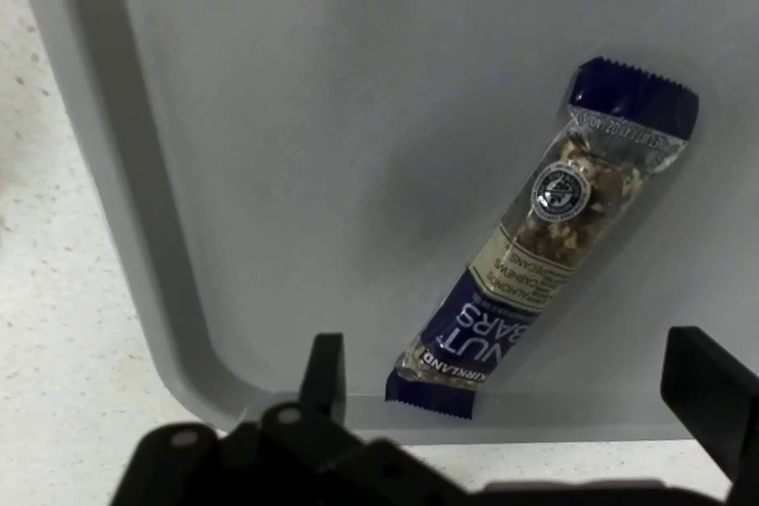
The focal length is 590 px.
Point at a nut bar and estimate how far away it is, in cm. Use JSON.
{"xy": [539, 244], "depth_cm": 21.0}
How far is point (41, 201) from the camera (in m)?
0.218
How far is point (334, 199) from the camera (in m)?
0.218
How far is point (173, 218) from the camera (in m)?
0.219
